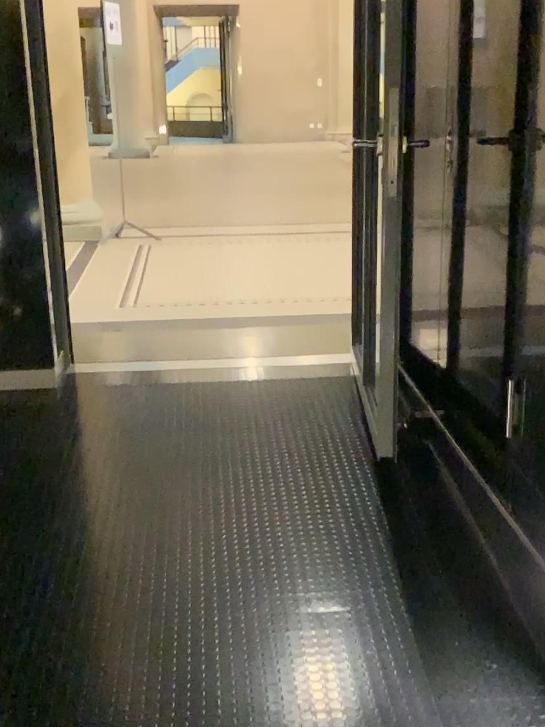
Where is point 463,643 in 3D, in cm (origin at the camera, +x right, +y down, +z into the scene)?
(48, 71, 257)

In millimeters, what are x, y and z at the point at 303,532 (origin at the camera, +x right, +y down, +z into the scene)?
(96, 517, 3112)

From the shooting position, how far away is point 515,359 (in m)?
2.67

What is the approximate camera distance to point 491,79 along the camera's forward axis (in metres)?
3.60

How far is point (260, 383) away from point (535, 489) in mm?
2088

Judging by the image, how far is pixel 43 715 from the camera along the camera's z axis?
233cm

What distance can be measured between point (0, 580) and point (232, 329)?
2276mm

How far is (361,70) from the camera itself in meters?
3.72

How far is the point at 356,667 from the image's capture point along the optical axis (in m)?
2.46

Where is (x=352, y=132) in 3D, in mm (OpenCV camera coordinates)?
(297, -860, 3838)

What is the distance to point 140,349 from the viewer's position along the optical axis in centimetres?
484

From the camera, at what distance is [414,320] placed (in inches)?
161

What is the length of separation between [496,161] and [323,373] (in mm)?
1298

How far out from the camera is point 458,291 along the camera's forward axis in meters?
3.85

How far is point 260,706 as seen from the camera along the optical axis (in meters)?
2.34

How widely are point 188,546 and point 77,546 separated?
34cm
